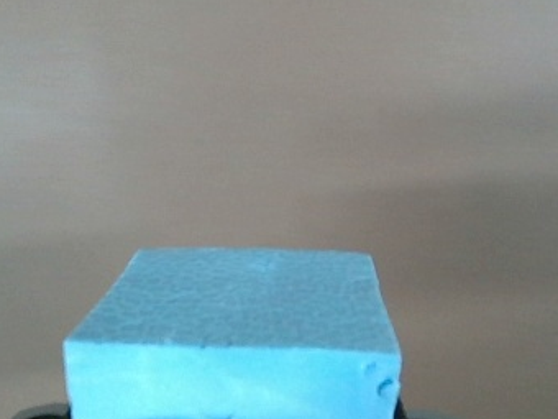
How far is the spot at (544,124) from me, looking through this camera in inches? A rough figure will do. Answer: ~14 inches
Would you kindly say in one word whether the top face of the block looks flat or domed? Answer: Flat
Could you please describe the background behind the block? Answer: The background is a plain, blurry, brownish-grey surface.
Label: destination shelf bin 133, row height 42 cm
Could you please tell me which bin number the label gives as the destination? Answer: The label gives bin 133 as the destination.
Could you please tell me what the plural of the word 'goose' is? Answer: The plural of 'goose' is 'geese'.
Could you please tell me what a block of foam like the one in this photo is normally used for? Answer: Foam like this is normally used for cushioning, packing, insulation or craft work.
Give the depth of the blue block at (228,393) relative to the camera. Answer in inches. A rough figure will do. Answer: ~5 inches
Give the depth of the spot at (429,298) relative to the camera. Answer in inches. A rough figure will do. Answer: ~15 inches
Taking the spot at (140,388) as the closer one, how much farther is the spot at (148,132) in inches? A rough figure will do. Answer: ~9 inches
